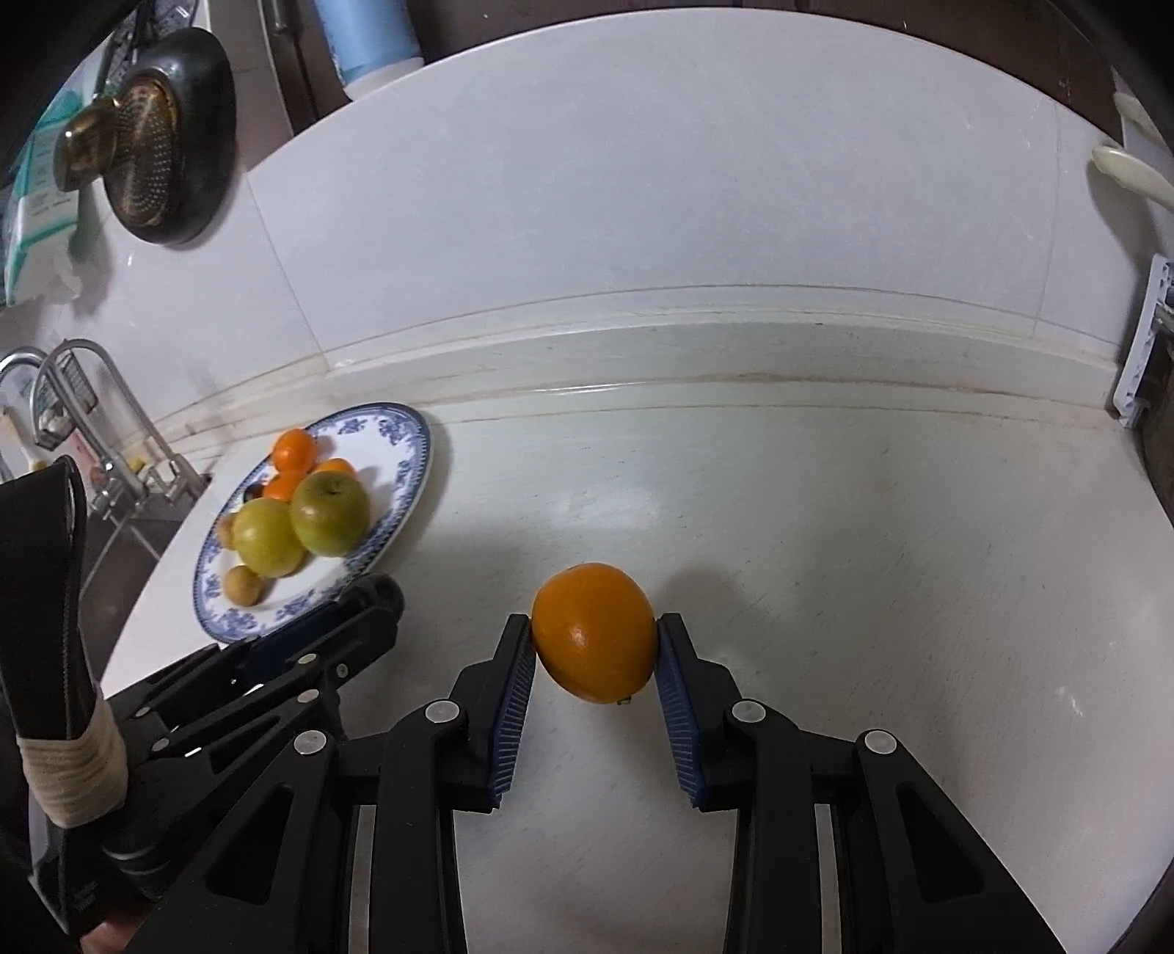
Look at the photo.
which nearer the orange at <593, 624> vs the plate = orange
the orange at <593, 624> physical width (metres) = 0.031
